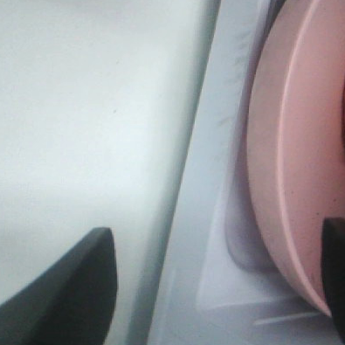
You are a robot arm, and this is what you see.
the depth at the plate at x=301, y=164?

25.3 centimetres

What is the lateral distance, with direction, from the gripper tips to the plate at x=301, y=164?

Right: 5.3 centimetres

